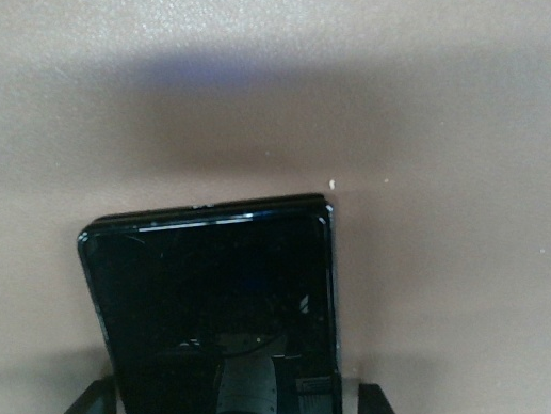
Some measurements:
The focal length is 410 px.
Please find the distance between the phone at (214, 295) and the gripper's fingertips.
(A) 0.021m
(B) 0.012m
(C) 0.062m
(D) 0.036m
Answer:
C
